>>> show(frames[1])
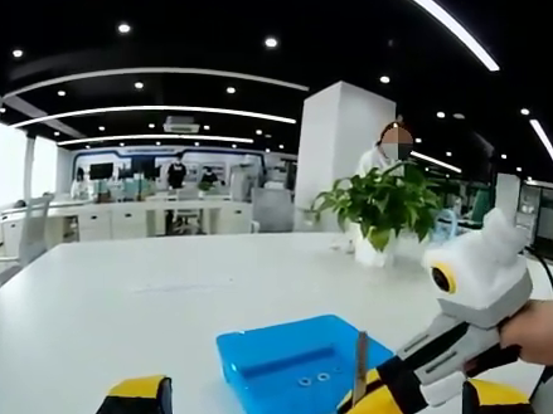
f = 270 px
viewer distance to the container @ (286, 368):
28.3 cm
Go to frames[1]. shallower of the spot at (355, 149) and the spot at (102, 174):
the spot at (355, 149)
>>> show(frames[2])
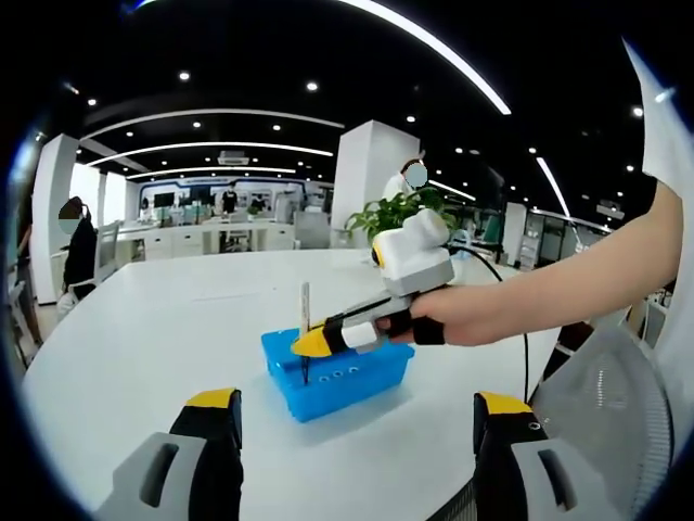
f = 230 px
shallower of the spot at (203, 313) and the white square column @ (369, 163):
the spot at (203, 313)
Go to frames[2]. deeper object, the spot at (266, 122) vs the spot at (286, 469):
the spot at (266, 122)
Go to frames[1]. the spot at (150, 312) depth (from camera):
41.2 cm
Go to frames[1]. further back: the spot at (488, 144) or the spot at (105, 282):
the spot at (488, 144)
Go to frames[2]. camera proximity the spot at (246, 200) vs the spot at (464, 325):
the spot at (464, 325)
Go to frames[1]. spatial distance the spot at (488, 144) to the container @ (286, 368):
219.2 cm
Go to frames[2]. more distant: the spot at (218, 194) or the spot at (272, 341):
the spot at (218, 194)
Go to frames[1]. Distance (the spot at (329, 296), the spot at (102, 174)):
489.8 cm
